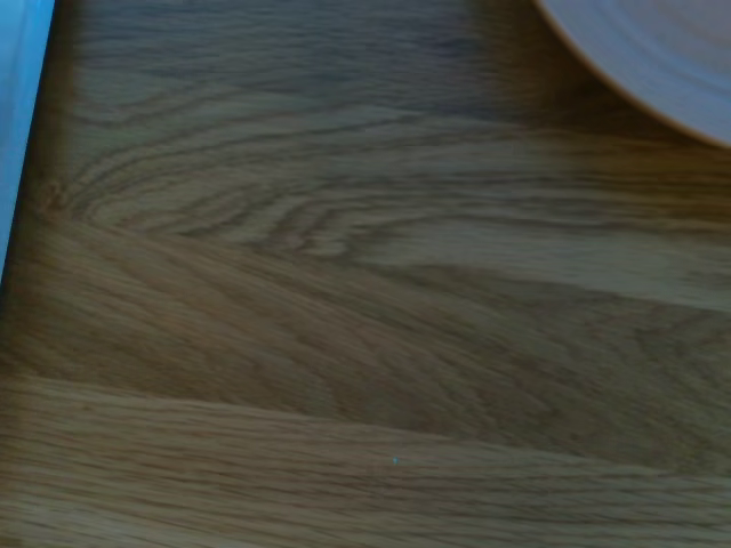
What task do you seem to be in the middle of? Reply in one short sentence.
It isn't clear, but I may be about to handle tableware on a wooden surface.
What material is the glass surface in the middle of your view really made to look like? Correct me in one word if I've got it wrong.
Wood
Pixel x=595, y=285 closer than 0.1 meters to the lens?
no
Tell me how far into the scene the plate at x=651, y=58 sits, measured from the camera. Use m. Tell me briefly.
0.20 meters.
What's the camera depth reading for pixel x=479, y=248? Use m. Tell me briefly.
0.21 meters.
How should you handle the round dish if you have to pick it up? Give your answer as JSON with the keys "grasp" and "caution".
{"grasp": "pinch the rim gently", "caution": "keep it level and don't squeeze hard, as it may be breakable"}
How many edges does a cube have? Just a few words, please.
Twelve edges
